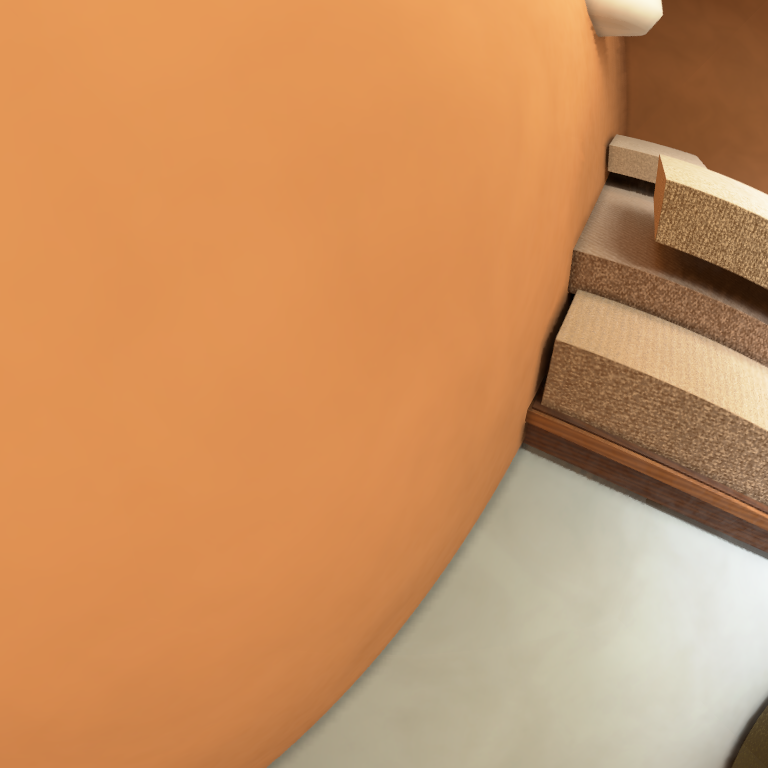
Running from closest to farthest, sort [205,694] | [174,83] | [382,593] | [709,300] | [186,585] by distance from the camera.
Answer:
[174,83] < [186,585] < [205,694] < [382,593] < [709,300]

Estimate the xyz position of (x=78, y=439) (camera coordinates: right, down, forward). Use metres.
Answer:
(-0.122, 0.022, 0.098)

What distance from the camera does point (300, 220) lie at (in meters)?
0.151

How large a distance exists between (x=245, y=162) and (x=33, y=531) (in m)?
0.184

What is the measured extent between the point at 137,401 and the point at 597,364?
84.3 cm

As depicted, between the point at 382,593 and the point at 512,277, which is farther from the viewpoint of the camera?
the point at 382,593

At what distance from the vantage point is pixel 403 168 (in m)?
0.191

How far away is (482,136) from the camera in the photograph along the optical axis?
0.248 metres

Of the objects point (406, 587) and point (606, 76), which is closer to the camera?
point (406, 587)

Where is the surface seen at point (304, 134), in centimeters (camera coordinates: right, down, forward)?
(-3.7, -11.7, 13.0)

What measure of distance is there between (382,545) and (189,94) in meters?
0.450

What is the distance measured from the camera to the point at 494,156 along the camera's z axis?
0.277 m

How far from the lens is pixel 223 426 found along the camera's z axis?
6.29 inches

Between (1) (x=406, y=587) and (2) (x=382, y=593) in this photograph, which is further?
(1) (x=406, y=587)

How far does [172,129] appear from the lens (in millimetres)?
86

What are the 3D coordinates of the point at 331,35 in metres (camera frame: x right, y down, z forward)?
(-0.026, -0.174, 0.108)

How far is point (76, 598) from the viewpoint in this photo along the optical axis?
102 millimetres

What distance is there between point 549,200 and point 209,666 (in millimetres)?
748

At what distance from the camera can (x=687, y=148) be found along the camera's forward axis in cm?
183.9

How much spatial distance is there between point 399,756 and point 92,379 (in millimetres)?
1098

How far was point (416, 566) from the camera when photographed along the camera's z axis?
59.6 centimetres

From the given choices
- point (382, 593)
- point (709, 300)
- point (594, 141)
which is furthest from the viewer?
point (594, 141)

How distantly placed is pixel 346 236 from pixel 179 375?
0.114 m
